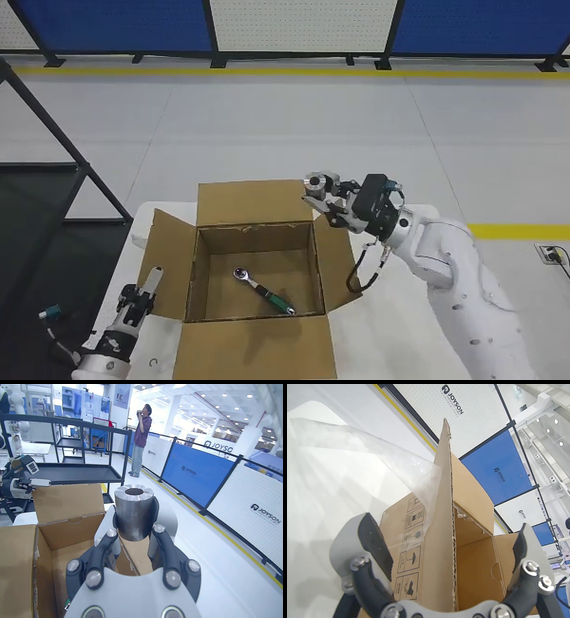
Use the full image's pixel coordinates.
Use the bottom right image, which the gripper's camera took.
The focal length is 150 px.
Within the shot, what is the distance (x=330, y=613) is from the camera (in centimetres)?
22.1

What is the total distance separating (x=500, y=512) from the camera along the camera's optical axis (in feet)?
10.906

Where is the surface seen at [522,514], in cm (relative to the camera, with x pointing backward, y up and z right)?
(-326.6, -31.2, 224.6)

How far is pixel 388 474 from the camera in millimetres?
456

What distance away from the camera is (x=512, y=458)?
238.2 cm

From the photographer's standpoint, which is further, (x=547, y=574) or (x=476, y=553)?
(x=476, y=553)

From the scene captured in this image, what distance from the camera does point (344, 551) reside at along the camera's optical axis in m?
0.083

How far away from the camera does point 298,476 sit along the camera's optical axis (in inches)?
11.25

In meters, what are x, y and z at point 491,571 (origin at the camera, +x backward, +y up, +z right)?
(-0.394, -0.206, 0.183)

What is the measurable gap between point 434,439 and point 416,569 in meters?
2.390

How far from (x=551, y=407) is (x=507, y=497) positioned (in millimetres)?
4298

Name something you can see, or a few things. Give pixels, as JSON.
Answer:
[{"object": "see-through plastic sheet", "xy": [355, 445]}]

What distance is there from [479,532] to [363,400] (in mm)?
1803

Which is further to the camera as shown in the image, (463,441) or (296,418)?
(463,441)

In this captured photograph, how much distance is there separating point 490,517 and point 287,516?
0.472 m

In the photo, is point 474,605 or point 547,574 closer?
point 547,574

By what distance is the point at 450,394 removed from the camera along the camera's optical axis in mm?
1947

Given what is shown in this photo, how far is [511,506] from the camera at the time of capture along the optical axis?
314.6 centimetres
